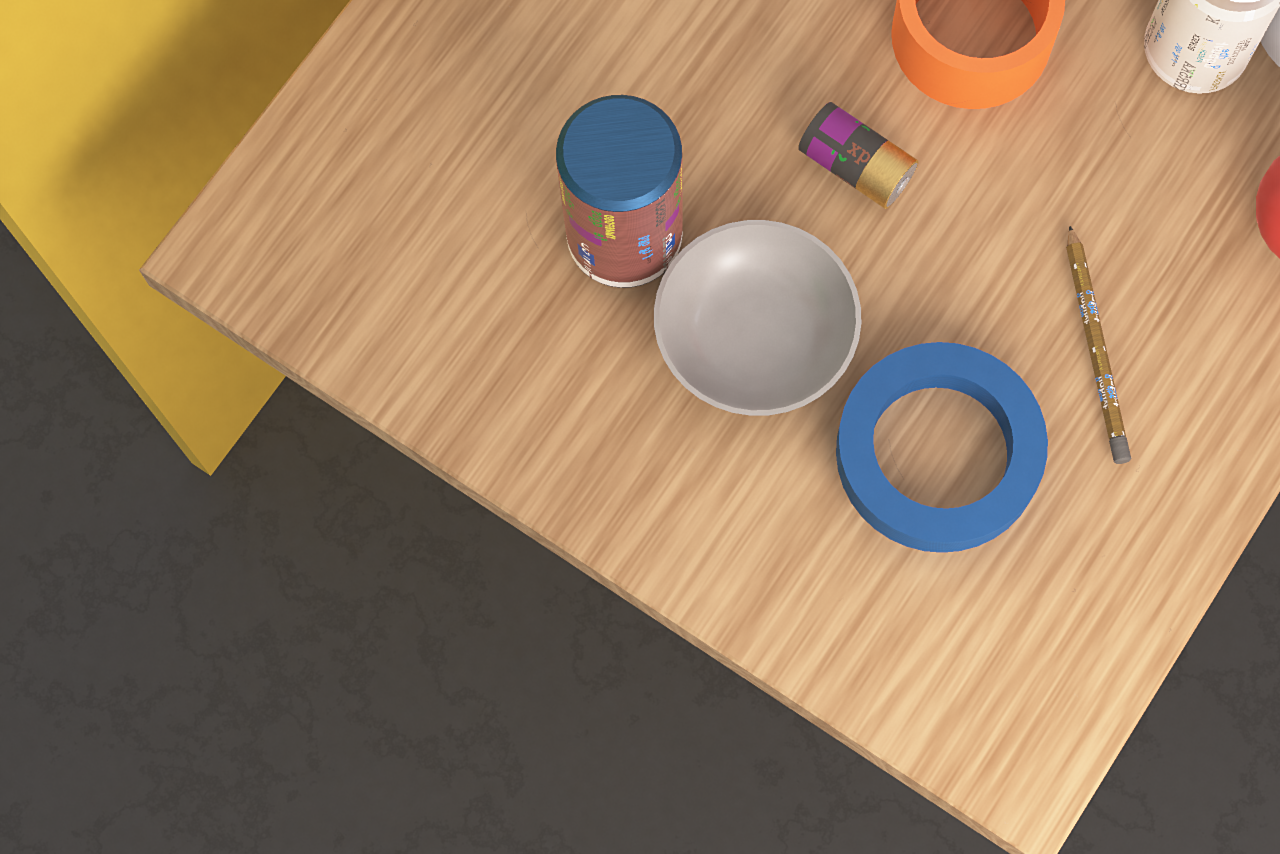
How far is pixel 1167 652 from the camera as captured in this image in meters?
1.190

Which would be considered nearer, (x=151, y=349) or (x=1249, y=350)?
(x=1249, y=350)

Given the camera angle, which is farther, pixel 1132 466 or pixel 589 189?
pixel 1132 466

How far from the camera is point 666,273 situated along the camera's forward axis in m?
1.225

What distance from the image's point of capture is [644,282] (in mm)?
1249

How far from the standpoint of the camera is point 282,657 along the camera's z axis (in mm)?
1823

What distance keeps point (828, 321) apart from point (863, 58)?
6.64 inches

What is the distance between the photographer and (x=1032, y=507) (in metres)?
1.214

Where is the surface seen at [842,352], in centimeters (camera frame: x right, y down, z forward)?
(11.2, -4.1, 121.9)

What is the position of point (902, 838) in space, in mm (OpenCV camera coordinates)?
(211, 330, 1771)

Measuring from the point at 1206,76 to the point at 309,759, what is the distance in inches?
36.63

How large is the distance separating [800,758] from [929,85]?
0.698 m

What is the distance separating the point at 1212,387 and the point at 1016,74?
0.681 ft

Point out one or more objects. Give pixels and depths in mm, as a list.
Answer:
- battery [858,155]: 1242 mm

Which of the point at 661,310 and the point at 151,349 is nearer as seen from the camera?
the point at 661,310

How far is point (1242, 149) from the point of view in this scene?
1.273m

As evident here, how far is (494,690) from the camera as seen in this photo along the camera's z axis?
5.944 ft

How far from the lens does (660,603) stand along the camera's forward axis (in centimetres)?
120.2
